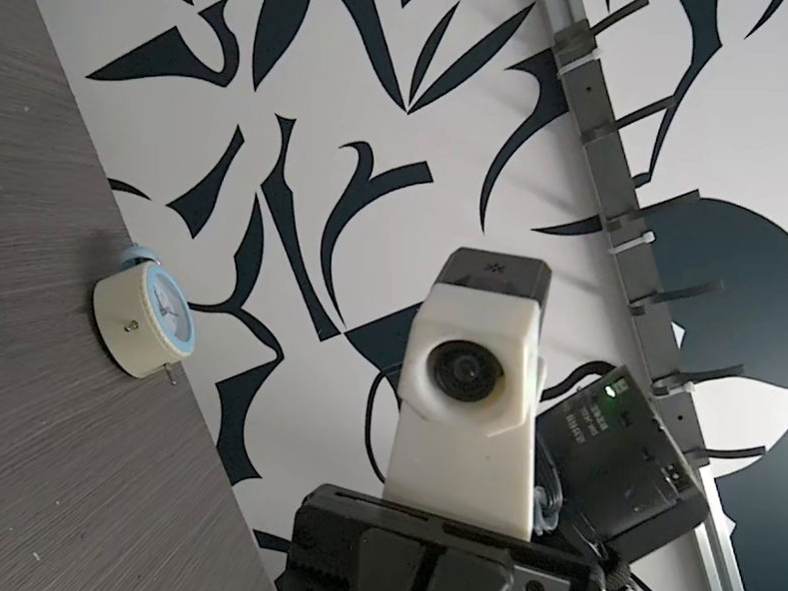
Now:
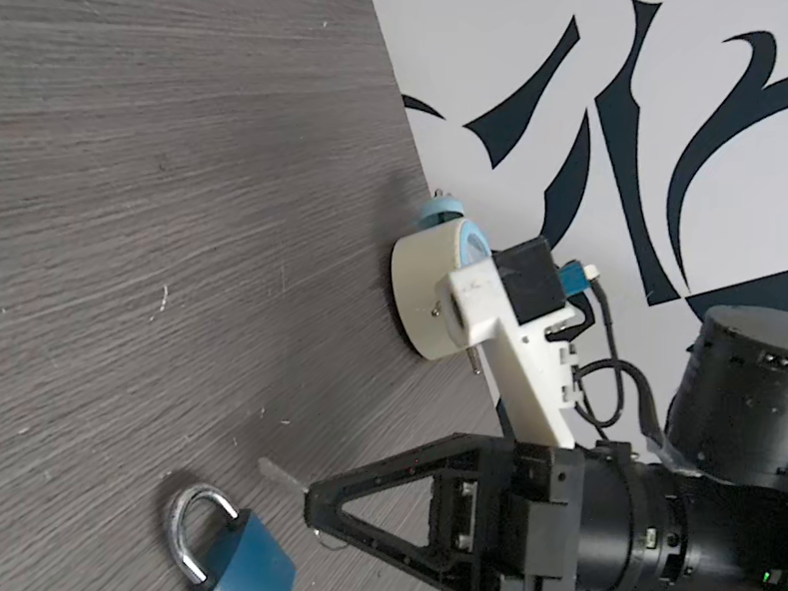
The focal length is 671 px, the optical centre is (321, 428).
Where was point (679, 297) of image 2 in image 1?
[340, 333]
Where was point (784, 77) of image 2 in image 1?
[380, 173]
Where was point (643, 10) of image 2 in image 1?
[285, 123]
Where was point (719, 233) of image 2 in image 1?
[357, 283]
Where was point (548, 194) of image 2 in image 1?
[236, 258]
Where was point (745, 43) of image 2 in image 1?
[353, 149]
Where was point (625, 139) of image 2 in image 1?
[286, 216]
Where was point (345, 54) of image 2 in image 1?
[47, 135]
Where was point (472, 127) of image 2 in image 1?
[173, 206]
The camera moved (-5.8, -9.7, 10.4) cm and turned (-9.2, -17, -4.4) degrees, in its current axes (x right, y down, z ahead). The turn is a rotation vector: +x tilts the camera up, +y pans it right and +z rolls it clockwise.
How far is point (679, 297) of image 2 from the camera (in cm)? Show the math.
Match in image 1: (340, 333)
Lens distortion: small, but non-square pixels can throw off triangulation
Estimated depth ≈ 55.1 cm
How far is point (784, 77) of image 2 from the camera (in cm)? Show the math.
Match in image 1: (380, 173)
Lens distortion: small, but non-square pixels can throw off triangulation
Estimated depth ≈ 47.0 cm
